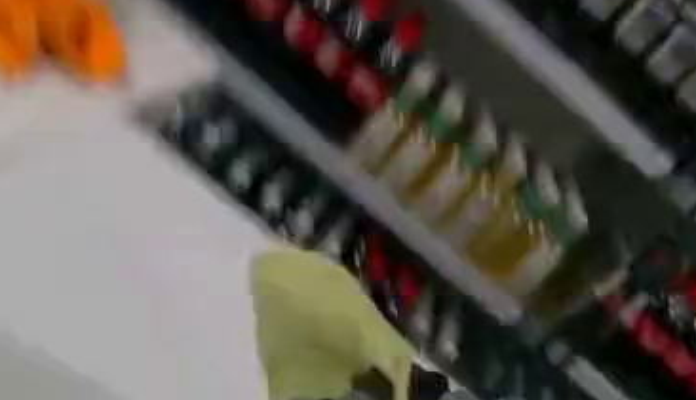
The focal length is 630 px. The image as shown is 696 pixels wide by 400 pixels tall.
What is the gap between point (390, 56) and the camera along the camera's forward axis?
1.034m

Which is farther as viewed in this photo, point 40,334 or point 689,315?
point 689,315

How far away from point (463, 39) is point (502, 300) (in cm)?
52.9

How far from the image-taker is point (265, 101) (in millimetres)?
1032

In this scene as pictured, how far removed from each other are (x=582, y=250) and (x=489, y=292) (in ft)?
0.586

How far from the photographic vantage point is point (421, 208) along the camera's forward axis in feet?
3.586

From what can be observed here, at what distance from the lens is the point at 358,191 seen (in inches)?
42.25

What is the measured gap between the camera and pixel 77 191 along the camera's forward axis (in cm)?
45.3

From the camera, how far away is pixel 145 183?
0.516 metres

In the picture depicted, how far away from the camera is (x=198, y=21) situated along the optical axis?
1.047 m

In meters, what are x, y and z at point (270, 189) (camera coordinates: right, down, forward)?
(-0.142, -0.018, 1.170)

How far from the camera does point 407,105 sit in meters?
1.048

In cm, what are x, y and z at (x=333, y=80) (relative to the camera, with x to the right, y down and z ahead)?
(-2.3, -19.6, 105.5)

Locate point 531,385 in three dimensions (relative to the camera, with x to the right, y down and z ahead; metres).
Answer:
(0.305, 0.308, 1.022)

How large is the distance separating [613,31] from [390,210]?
46.1cm

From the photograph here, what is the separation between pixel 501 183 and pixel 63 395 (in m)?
0.862

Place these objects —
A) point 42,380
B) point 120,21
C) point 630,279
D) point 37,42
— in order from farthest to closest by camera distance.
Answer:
point 630,279
point 120,21
point 37,42
point 42,380

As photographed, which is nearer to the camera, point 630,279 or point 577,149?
point 630,279

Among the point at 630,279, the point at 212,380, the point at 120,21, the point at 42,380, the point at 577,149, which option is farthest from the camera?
the point at 577,149

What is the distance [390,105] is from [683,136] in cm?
48.8

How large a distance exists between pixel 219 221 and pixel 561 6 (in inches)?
28.48

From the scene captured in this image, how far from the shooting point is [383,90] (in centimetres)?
105.0

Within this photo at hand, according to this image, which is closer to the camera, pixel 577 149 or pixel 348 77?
pixel 348 77
